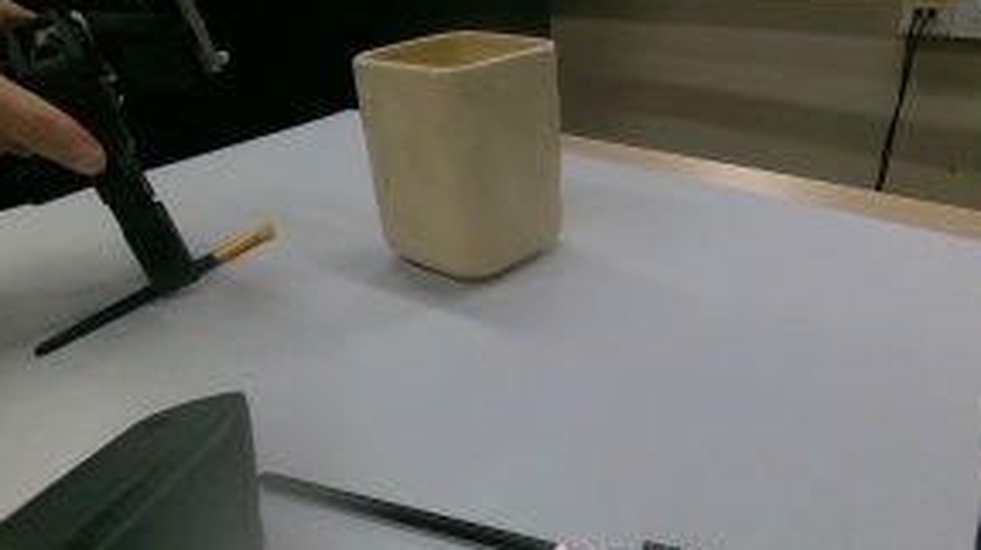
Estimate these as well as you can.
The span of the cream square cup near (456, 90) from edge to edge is 9.7 centimeters.
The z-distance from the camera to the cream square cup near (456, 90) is 33.4 centimeters.
